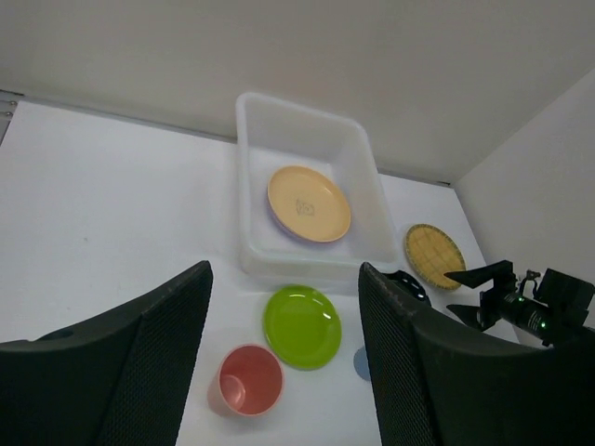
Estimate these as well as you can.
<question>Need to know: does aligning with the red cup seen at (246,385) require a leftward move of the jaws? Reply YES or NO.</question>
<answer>YES</answer>
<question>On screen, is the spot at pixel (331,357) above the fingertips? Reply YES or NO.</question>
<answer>NO</answer>
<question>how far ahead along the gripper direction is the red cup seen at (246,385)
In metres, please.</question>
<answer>0.075</answer>
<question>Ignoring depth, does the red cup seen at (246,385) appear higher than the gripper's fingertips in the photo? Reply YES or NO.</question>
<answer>NO</answer>
